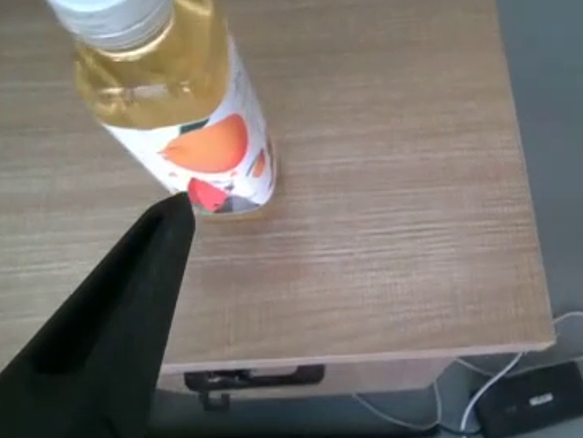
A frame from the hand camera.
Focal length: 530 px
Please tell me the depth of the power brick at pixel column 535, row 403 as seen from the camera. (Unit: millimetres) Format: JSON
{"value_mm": 904}
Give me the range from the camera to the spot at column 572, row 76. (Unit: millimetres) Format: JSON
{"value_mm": 1131}
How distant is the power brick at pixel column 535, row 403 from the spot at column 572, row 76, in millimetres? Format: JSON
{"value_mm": 719}
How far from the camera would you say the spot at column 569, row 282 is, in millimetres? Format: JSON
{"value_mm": 992}
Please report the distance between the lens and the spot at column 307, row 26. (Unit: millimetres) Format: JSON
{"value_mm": 396}
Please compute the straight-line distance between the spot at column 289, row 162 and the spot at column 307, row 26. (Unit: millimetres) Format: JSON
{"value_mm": 113}
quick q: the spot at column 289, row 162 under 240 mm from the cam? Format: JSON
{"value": false}
